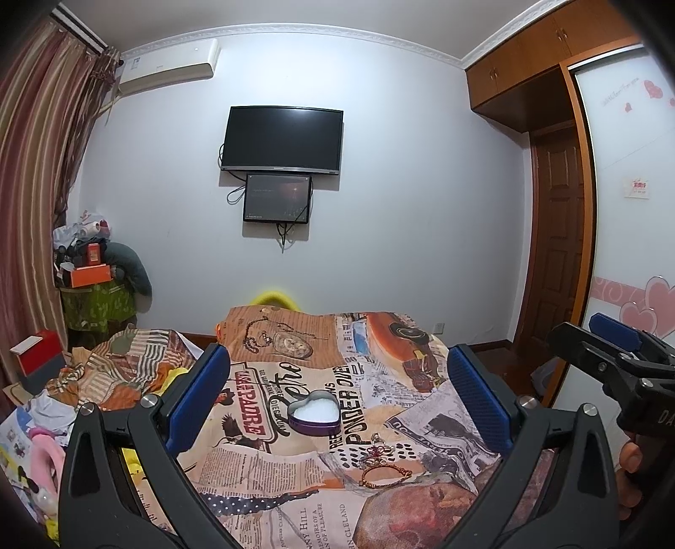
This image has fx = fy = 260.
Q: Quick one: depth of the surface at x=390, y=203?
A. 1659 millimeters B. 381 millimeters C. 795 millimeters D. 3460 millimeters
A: A.
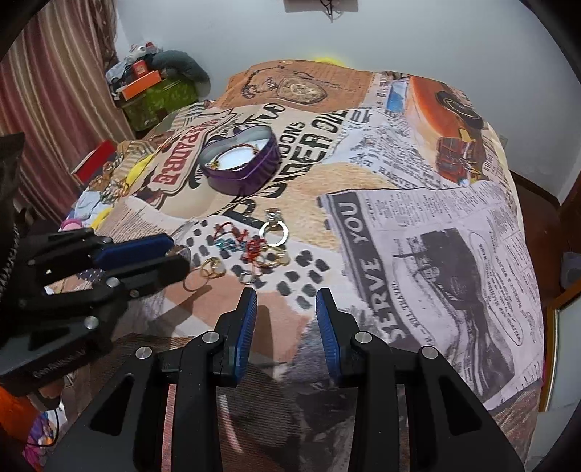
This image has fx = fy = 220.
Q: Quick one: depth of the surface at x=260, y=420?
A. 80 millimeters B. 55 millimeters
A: A.
